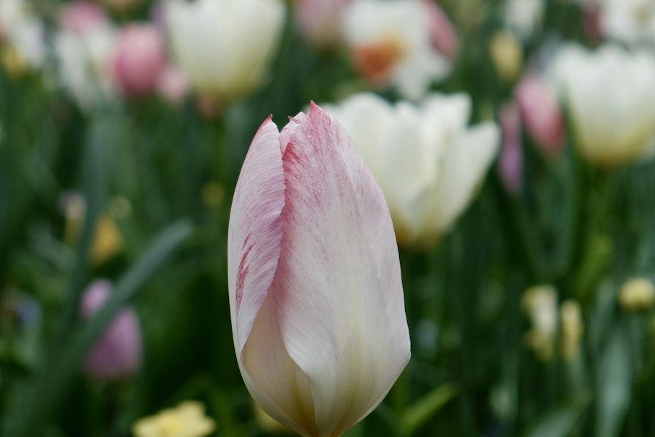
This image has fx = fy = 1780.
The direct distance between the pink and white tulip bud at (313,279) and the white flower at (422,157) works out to 184 millimeters.
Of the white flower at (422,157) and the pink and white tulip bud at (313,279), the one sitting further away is the white flower.
